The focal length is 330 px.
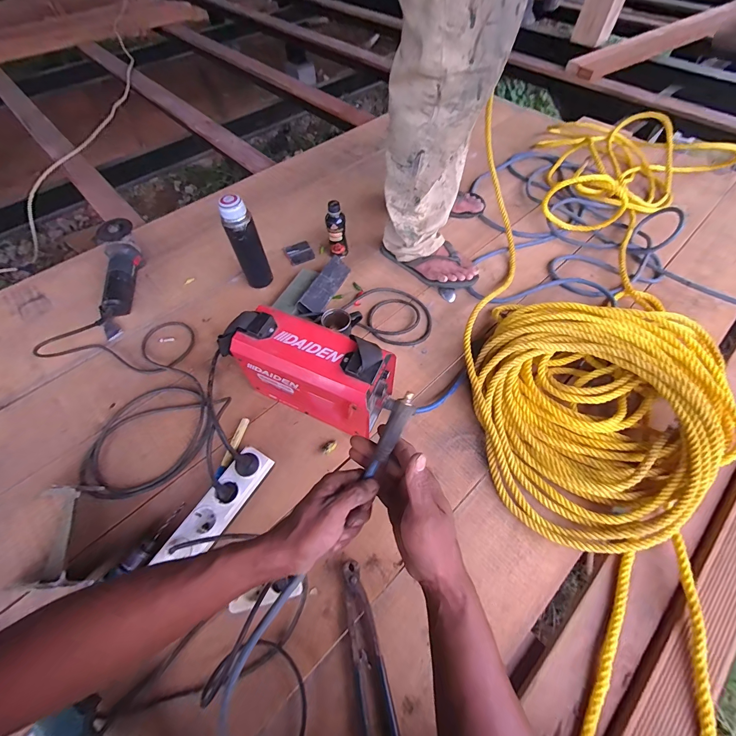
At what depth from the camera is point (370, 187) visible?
112.8cm

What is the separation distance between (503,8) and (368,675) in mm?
989

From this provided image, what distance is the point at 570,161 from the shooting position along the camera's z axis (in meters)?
1.132

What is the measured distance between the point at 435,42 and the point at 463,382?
0.579 metres

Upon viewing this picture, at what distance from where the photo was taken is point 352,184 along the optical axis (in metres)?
1.119

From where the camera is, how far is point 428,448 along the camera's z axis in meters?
0.640

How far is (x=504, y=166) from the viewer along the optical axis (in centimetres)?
112.1

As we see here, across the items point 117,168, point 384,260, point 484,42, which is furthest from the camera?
point 117,168

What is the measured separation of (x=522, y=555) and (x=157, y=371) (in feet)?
2.605

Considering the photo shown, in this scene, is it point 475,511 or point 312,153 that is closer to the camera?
point 475,511

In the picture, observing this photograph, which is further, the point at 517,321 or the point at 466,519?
the point at 517,321

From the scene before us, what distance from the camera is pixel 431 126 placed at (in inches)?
24.82

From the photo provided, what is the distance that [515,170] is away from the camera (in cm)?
110.5

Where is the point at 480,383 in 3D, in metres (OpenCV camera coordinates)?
(0.224, 0.032, 0.665)

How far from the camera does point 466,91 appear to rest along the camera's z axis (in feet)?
1.900

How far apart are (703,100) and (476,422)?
6.497 feet

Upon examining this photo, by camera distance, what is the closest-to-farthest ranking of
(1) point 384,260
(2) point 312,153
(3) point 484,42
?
(3) point 484,42 → (1) point 384,260 → (2) point 312,153

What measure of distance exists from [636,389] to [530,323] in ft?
0.785

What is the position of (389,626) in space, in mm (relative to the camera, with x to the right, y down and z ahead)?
(32, 388, 501)

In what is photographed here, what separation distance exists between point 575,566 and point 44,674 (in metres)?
0.643

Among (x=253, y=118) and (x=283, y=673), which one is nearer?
(x=283, y=673)

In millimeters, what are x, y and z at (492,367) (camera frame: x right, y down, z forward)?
(249, -1, 669)

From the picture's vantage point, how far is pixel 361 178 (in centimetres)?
113.6
